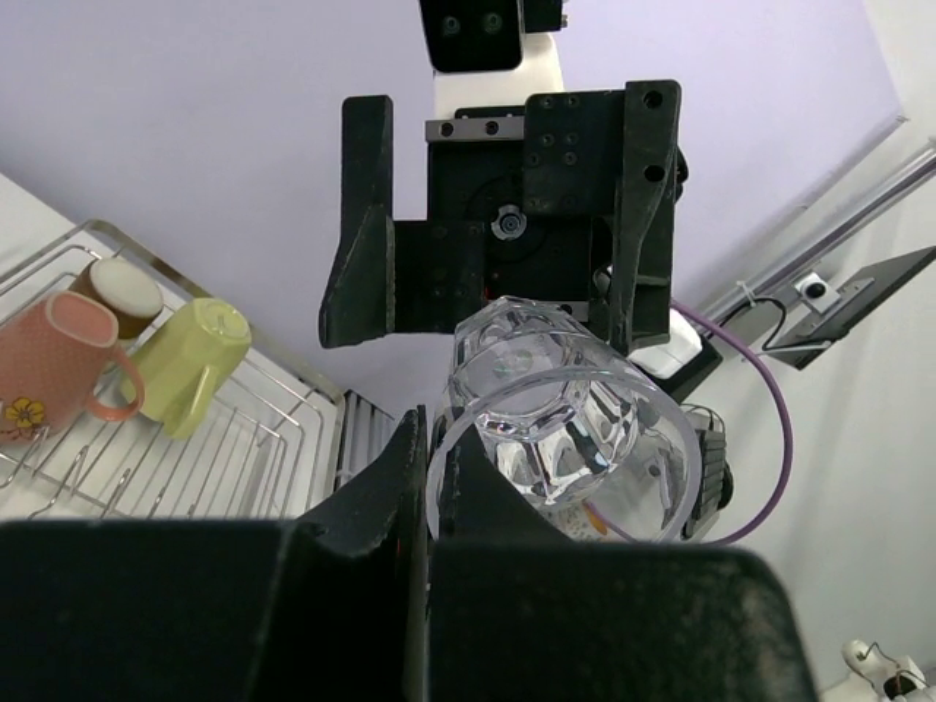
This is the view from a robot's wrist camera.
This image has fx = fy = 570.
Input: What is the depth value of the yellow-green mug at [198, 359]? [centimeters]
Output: Maybe 51.4 centimeters.
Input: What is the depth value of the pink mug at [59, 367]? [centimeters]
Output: Maybe 40.1 centimeters.
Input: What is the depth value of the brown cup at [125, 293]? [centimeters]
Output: Maybe 49.5 centimeters.
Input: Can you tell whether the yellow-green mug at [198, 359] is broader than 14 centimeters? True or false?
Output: false
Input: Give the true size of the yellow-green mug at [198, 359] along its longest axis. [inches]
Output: I'd put the yellow-green mug at [198, 359] at 5.0 inches.
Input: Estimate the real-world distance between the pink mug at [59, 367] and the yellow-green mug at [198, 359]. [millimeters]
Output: My estimate is 122 millimeters.
